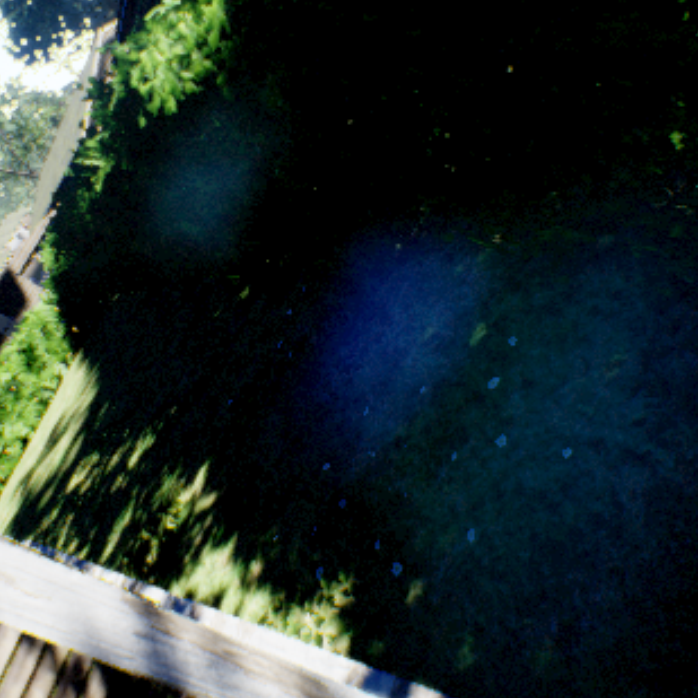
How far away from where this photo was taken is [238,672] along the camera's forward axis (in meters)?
2.42

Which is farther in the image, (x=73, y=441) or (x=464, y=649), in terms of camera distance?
(x=73, y=441)

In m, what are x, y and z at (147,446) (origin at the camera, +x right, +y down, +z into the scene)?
(-3.15, 1.47, 11.34)

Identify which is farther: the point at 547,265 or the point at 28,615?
the point at 547,265

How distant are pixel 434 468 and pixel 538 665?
1483 mm

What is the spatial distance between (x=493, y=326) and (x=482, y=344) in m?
0.14

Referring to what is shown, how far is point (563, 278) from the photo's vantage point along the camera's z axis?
14.2 ft

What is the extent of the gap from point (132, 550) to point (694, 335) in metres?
7.68

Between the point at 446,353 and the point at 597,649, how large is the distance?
7.83ft

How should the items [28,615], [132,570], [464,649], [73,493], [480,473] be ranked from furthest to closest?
[73,493] > [132,570] > [480,473] > [464,649] > [28,615]

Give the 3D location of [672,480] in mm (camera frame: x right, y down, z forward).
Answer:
(1386, 541, 3377)

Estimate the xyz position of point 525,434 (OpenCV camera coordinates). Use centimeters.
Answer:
(98, 46, 428)

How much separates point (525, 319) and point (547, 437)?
3.01 feet

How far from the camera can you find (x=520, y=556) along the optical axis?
391 centimetres

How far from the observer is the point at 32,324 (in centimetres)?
2640

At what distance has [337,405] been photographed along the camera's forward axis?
253 inches

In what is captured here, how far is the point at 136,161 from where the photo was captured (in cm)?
629

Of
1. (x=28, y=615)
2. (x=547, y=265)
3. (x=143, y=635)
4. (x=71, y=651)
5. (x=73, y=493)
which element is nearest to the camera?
(x=28, y=615)

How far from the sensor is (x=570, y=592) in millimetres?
3567

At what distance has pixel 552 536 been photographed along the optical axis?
149 inches

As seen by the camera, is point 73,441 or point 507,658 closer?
point 507,658

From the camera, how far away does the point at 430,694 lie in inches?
147

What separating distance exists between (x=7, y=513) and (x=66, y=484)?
289 inches
